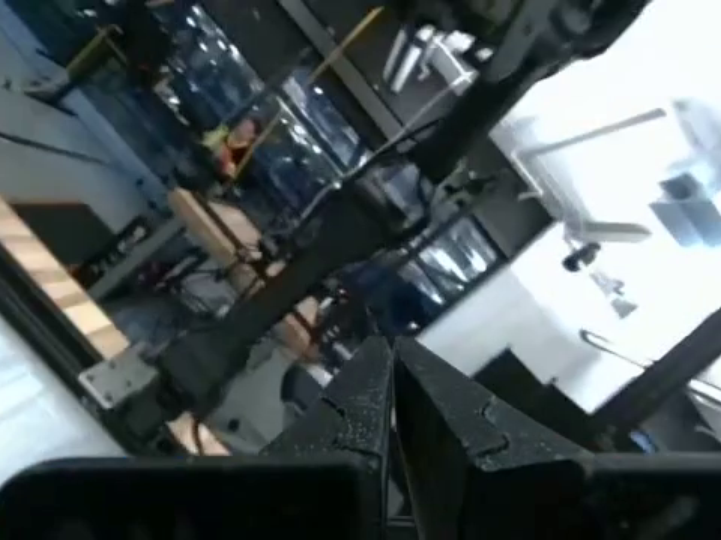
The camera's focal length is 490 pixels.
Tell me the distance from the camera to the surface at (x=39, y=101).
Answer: ~3.42 m.
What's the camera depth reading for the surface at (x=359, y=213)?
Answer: ~0.52 m.
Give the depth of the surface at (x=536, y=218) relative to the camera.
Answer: ~4.10 m.
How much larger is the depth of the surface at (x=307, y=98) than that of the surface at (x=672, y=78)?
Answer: ~1.06 m.
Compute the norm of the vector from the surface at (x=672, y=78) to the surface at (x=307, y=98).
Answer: ~2.28 m.
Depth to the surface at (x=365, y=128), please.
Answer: ~3.65 m.
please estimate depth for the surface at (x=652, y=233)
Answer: ~3.35 m.
